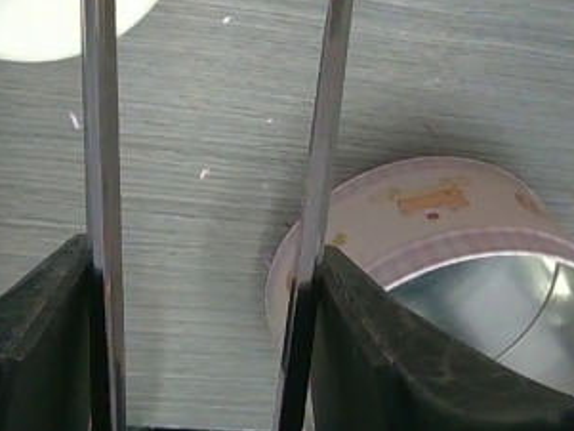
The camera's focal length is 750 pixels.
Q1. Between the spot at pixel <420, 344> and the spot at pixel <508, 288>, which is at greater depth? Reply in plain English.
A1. Depth comparison of the spot at pixel <420, 344> and the spot at pixel <508, 288>: the farther is the spot at pixel <508, 288>.

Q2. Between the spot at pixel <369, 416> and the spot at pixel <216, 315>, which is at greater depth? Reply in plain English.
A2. Depth comparison of the spot at pixel <369, 416> and the spot at pixel <216, 315>: the farther is the spot at pixel <216, 315>.

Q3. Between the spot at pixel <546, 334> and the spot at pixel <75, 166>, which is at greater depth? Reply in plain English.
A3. Depth comparison of the spot at pixel <546, 334> and the spot at pixel <75, 166>: the farther is the spot at pixel <546, 334>.

